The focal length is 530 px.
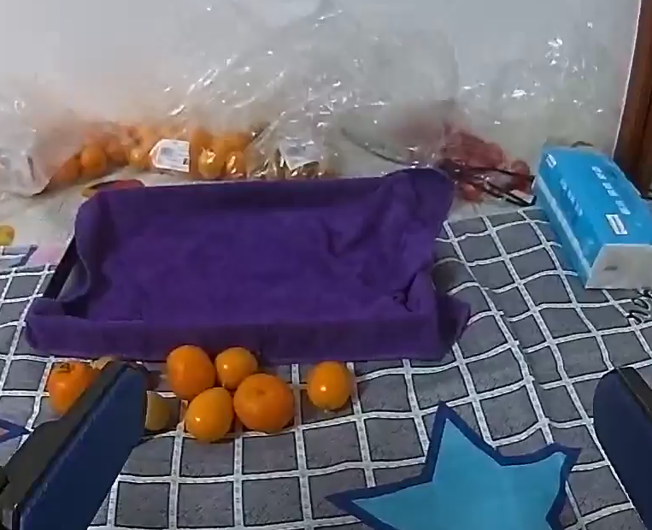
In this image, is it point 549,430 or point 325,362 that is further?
point 325,362

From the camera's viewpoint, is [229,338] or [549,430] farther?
[229,338]

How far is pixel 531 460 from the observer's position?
0.316 m

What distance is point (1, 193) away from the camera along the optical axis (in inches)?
24.46

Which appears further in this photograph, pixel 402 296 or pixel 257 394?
pixel 402 296

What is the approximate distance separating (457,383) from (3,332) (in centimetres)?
39.8

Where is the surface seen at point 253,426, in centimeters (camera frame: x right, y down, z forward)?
(-5.0, 11.0, 34.7)

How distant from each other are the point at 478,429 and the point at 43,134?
0.552 m

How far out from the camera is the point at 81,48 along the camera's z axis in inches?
24.73

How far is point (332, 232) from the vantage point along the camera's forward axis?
52.3cm

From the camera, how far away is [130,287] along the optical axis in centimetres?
46.9

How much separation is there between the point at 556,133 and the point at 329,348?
0.428 meters

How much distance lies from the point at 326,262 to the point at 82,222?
25.4 cm

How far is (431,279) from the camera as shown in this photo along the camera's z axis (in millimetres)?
423

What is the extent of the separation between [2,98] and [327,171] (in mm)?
392

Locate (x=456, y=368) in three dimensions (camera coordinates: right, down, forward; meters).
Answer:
(0.098, 0.080, 0.386)

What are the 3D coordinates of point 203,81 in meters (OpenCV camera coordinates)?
(-0.152, -0.220, 0.603)

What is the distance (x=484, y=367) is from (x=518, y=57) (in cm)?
46.5

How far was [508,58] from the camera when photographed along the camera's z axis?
640 millimetres

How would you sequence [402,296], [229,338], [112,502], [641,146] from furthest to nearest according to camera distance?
[641,146]
[402,296]
[229,338]
[112,502]

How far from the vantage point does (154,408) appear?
35.0 cm

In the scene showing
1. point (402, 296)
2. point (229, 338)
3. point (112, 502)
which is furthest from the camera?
point (402, 296)

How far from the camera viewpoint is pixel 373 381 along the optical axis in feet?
1.256
